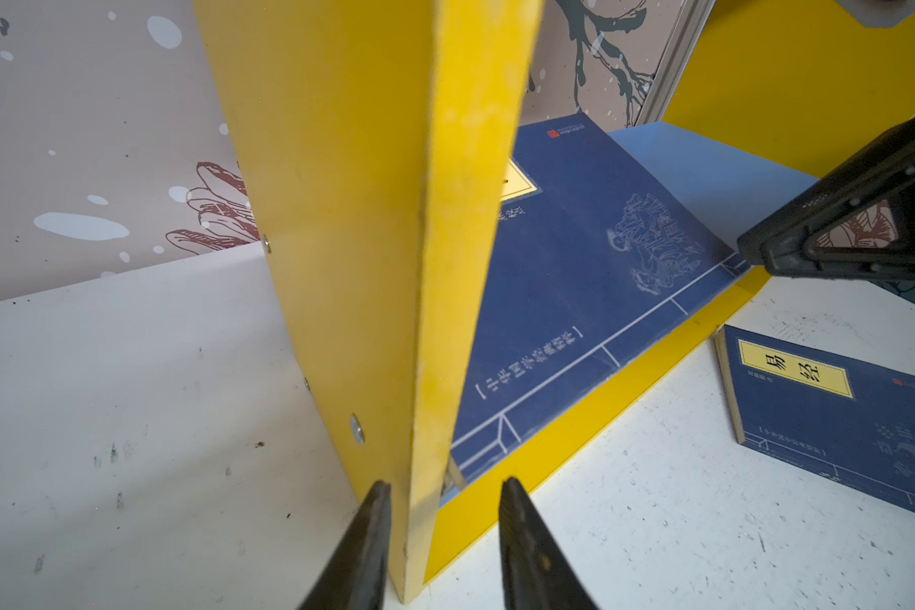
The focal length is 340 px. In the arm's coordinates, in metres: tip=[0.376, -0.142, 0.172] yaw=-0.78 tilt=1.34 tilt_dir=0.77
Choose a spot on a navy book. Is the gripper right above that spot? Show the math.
Navy book: at (834, 414)
Spot straight below the gripper: (441, 496)
Gap right in the picture: about 0.369 m
Gap up in the picture: about 0.130 m
Picture right, in the arm's axes = (cos(yaw), sin(yaw)) = (cos(-0.78), sin(-0.78)) = (0.711, -0.703)
Picture up, in the arm's axes = (-sin(yaw), cos(yaw)) = (0.703, 0.711)
Move = gap right * picture right + gap up * picture up = 0.369 * (0.711, -0.703) + 0.130 * (0.703, 0.711) = (0.354, -0.167) m
Target = tip + move = (0.376, -0.142) + (0.354, -0.167) = (0.730, -0.309) m
Length of the move = sqrt(0.354^2 + (-0.167)^2) = 0.391 m
Lined up (within 0.02 m)? 0.391 >= 0.02, so no
